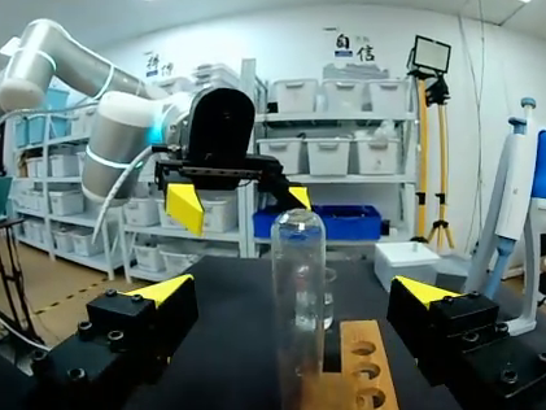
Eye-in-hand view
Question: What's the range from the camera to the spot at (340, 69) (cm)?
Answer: 214.8 centimetres

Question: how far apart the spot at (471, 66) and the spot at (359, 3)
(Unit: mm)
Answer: 1264 millimetres

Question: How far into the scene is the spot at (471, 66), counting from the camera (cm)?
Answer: 186.3 centimetres

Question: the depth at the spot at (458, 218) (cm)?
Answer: 205.5 centimetres

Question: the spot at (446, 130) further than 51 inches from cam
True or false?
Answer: true

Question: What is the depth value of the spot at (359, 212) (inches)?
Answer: 80.4 inches

